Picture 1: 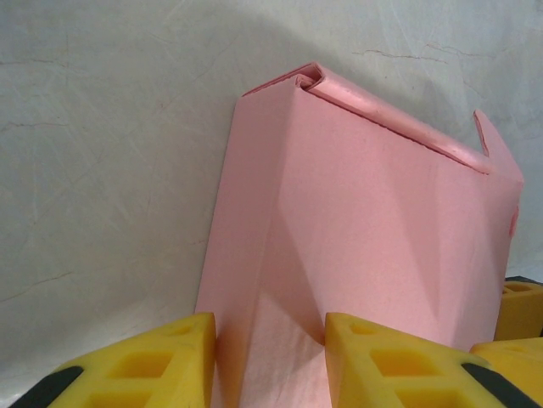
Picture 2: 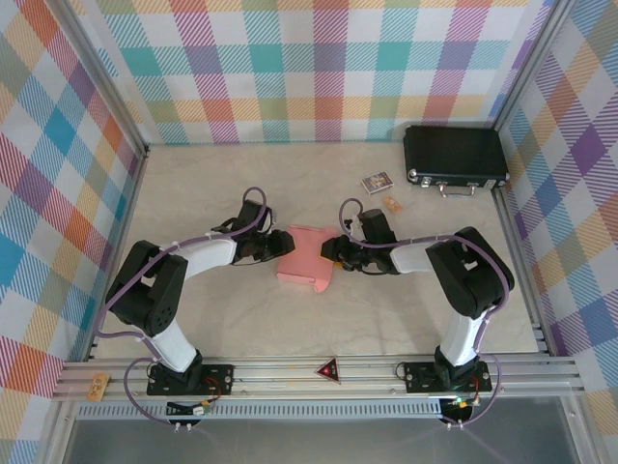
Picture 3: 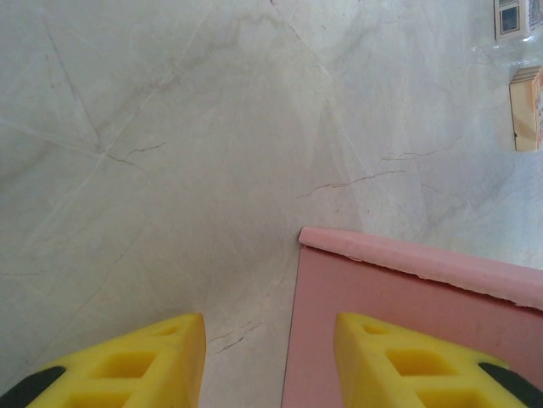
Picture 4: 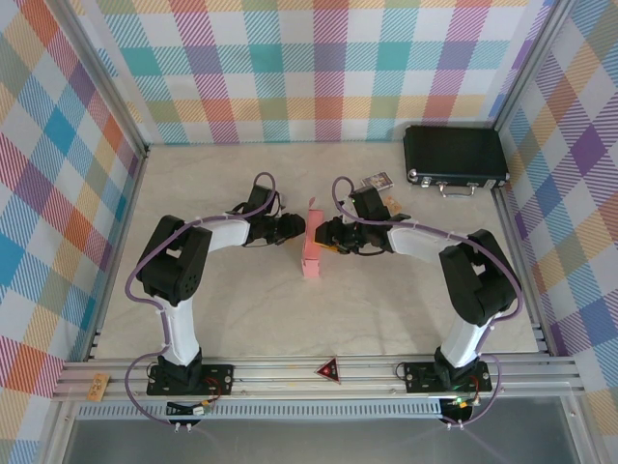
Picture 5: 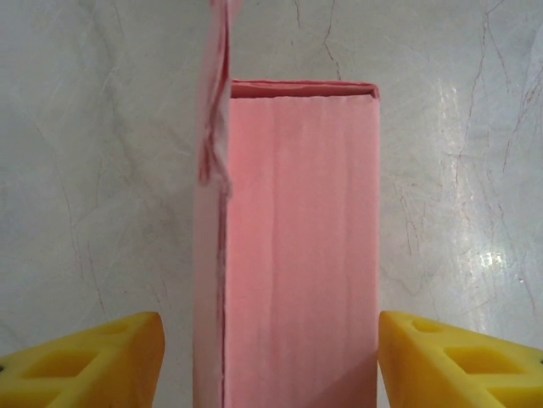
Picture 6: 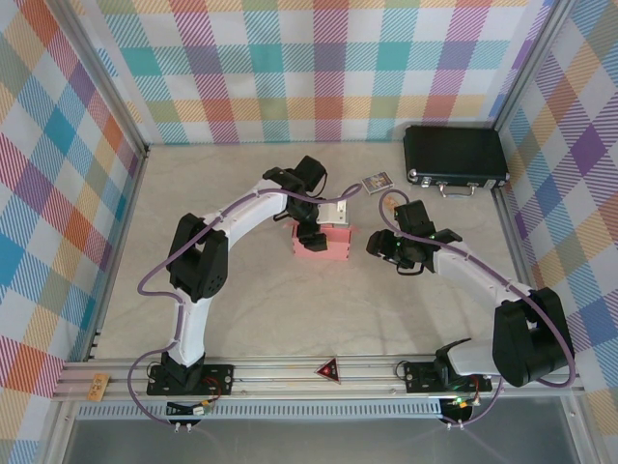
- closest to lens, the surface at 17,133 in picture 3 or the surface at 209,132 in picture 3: The surface at 17,133 in picture 3
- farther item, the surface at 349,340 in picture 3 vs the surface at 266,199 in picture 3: The surface at 266,199 in picture 3
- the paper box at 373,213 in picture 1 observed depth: 4.1 in
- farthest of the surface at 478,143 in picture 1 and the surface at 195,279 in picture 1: The surface at 478,143 in picture 1
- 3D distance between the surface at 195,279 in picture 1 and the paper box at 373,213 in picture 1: 2.5 in
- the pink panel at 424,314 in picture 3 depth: 3.2 in
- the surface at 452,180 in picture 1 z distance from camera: 5.0 in
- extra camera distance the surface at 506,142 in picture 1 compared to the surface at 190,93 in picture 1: 4.8 in
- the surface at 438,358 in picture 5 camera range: 2.6 in
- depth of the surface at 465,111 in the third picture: 8.1 in
